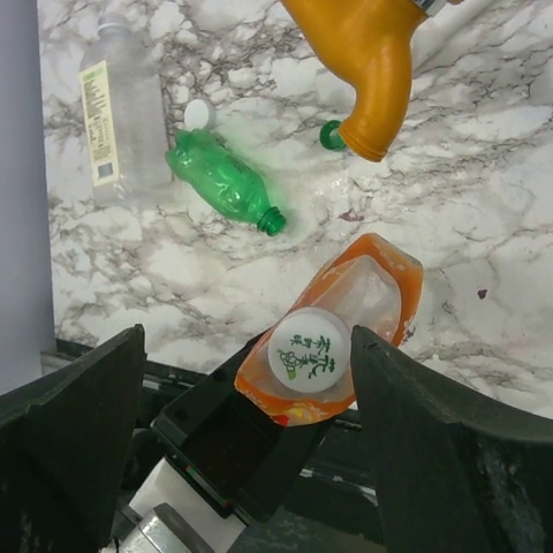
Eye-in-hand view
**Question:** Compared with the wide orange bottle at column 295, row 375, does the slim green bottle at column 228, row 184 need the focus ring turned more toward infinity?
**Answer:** yes

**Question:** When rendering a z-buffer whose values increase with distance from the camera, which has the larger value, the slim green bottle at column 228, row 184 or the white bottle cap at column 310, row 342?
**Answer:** the slim green bottle

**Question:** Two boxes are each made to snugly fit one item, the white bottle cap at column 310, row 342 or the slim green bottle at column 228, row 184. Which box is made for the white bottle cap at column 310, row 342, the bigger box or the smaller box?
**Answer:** the smaller box

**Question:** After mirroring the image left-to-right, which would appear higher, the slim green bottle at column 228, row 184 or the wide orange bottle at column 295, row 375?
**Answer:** the slim green bottle

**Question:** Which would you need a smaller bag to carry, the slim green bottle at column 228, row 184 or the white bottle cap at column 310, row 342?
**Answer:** the white bottle cap

